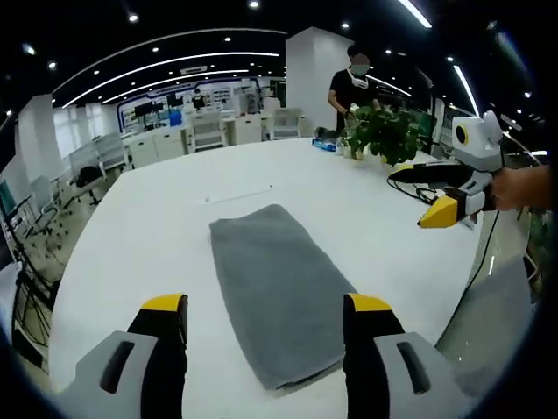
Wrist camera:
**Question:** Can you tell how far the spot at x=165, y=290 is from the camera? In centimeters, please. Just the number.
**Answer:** 26.1

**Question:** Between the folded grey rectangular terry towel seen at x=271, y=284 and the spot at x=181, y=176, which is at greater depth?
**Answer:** spot at x=181, y=176

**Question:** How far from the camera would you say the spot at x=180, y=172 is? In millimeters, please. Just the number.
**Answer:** 717

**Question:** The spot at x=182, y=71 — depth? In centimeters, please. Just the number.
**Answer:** 425.7

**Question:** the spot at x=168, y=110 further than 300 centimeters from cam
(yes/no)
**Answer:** yes

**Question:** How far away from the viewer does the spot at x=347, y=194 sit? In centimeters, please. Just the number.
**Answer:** 56.3

